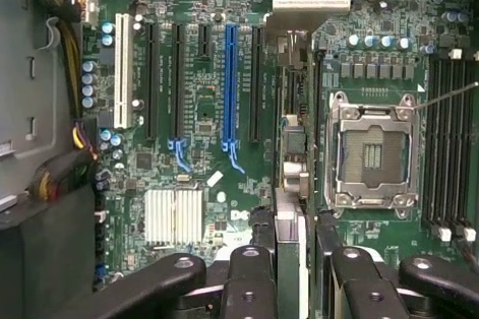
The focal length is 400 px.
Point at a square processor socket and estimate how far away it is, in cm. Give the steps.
Location: (373, 139)
Edges: (369, 208), (374, 105)
Size in pixels = sqrt((374 - 369)^2 + (208 - 105)^2) = 103 px
Physical size: about 8.2 cm
Distance from the camera = focal length * physical size / size in pixels = 400 * 8.2 / 103 = 31.8 cm
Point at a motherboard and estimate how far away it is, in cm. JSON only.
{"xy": [213, 122], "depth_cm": 31.4}
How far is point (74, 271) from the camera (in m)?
0.266
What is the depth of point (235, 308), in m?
0.079
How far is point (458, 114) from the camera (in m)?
0.324
